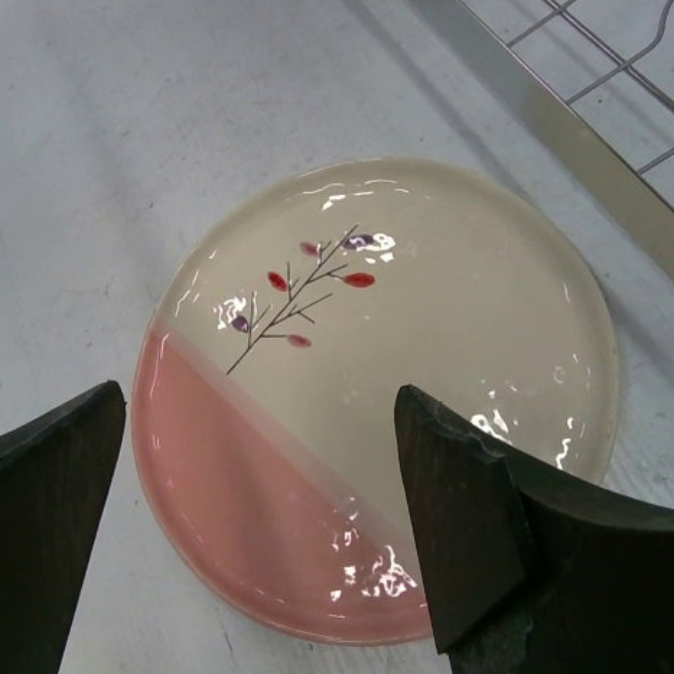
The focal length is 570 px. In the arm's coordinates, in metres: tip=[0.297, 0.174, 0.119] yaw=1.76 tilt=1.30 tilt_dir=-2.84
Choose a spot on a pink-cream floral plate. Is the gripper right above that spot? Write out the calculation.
Pink-cream floral plate: at (370, 277)
Going straight down, the gripper lands at: (355, 463)
Error right in the picture: about 0.011 m
Error up in the picture: about 0.084 m
Picture right, in the arm's axes = (cos(yaw), sin(yaw)) = (cos(1.76), sin(1.76)) = (-0.188, 0.982)
Picture up, in the arm's axes = (-sin(yaw), cos(yaw)) = (-0.982, -0.188)
Move = error right * picture right + error up * picture up = 0.011 * (-0.188, 0.982) + 0.084 * (-0.982, -0.188) = (-0.085, -0.005) m
New position = tip + move = (0.297, 0.174) + (-0.085, -0.005) = (0.212, 0.169) m
Length of the move = sqrt((-0.085)^2 + (-0.005)^2) = 0.085 m
Lined up (within 0.02 m)? 0.085 >= 0.02, so no
